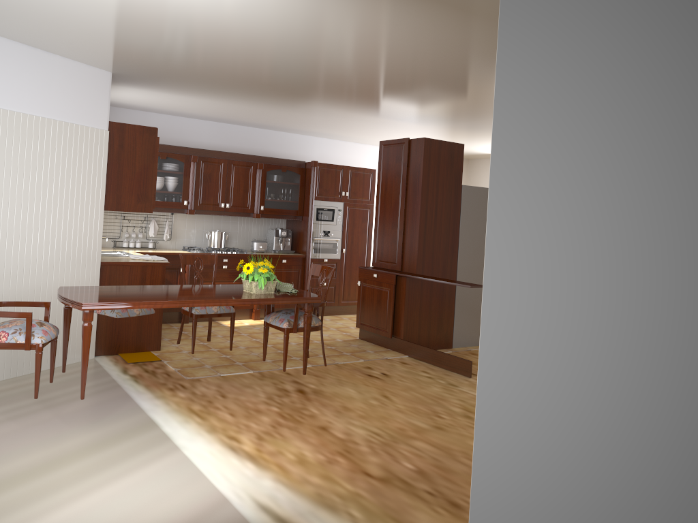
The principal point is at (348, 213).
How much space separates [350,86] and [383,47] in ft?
4.02

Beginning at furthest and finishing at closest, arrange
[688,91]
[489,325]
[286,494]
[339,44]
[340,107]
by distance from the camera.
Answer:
[340,107], [339,44], [286,494], [688,91], [489,325]

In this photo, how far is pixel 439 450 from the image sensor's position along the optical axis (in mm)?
3531

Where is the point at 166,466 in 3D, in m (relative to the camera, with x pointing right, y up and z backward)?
(-0.93, -1.30, -3.08)

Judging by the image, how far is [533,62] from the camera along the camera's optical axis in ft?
5.30

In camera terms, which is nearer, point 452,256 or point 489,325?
point 489,325

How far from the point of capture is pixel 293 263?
7.71 m

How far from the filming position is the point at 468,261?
6.53 meters

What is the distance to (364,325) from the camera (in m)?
6.47

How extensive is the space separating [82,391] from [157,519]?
115 centimetres

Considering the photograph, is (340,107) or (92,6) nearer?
(92,6)

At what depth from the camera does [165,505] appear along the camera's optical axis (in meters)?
2.68

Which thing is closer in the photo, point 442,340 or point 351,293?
point 442,340

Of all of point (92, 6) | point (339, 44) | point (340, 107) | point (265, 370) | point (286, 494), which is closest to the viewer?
point (286, 494)

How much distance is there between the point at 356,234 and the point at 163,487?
5.58 m

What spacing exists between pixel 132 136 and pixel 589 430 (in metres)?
4.61

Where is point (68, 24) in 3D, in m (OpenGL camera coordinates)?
(-1.79, 1.20, -3.83)

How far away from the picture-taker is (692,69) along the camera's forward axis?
209 centimetres

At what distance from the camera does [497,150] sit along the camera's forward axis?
1549 millimetres

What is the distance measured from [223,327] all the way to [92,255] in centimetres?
209

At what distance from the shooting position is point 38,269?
4596mm

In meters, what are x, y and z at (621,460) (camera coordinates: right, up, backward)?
(0.86, -0.78, -1.91)

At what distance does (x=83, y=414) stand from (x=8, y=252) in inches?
54.9
